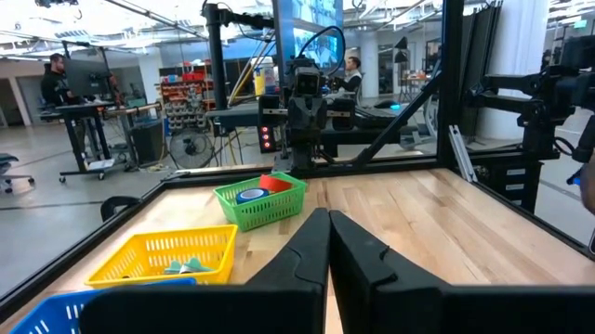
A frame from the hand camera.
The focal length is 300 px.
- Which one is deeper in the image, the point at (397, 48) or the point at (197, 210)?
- the point at (397, 48)
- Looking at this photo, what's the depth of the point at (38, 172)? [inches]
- 129.4 inches
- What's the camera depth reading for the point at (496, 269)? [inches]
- 11.7 inches
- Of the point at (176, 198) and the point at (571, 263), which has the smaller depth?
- the point at (571, 263)
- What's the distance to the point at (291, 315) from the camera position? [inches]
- 1.2 inches
